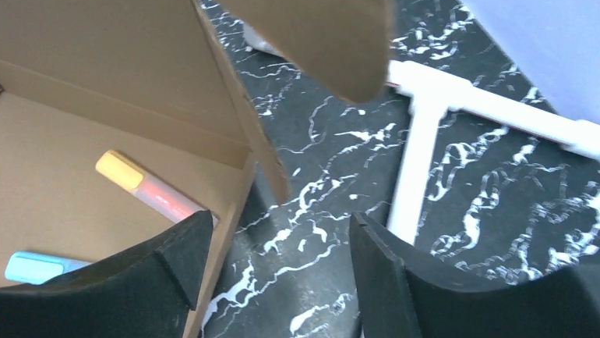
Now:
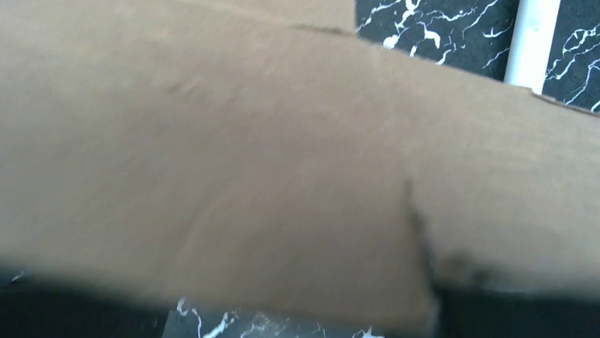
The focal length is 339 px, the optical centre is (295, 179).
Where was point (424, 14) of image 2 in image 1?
[314, 213]
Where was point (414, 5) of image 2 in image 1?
[307, 205]
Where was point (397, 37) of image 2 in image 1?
[289, 230]
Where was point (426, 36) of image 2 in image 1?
[314, 231]
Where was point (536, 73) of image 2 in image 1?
hidden
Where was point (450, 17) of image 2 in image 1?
[336, 217]
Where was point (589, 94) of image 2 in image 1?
hidden
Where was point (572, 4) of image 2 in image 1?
[439, 214]
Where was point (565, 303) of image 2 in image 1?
on the gripper
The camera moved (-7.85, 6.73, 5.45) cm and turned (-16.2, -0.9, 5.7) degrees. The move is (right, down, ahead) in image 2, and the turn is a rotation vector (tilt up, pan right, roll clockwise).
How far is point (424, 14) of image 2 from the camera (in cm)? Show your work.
Match in image 1: (314, 213)
Lens distortion: small
Without the rotation = (314, 213) rotated by (16.2, 0.9, -5.7) degrees = (318, 114)
Disparity in x = 318 - 424 = -106 px
Pixels from centre = 318 - 295 = 23 px
Depth = (focal length × move right - pixels from centre × move ahead) / disparity = (339 × (-7.85) - 23 × 5.45) / (-106) = (-2661.15 - 125.35) / (-106) = -2786.5 / (-106) = 26.3 cm
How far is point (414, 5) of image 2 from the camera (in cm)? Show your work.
Match in image 1: (307, 205)
Lens distortion: small
Without the rotation = (307, 205) rotated by (16.2, 0.9, -5.7) degrees = (310, 107)
Disparity in x = 310 - 414 = -104 px
Pixels from centre = 310 - 295 = 15 px
Depth = (focal length × move right - pixels from centre × move ahead) / disparity = (339 × (-7.85) - 15 × 5.45) / (-104) = (-2661.15 - 81.75) / (-104) = -2742.9 / (-104) = 26.4 cm
